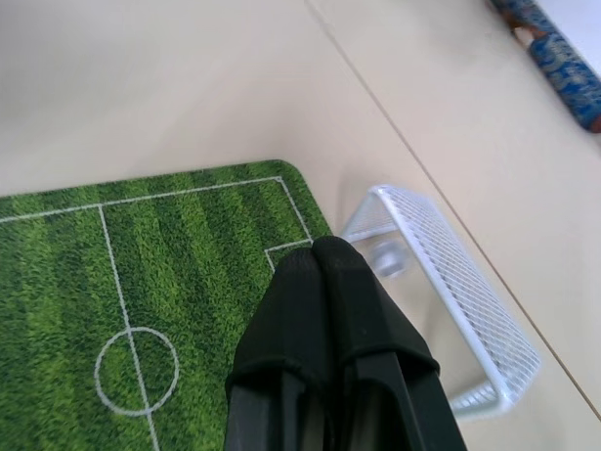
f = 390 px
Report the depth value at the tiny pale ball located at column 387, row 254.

23.9 cm

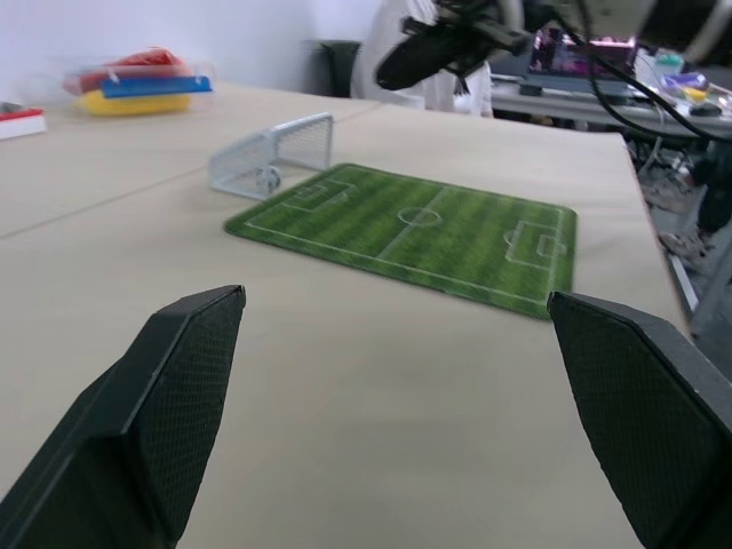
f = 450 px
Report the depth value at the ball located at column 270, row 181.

36.2 cm

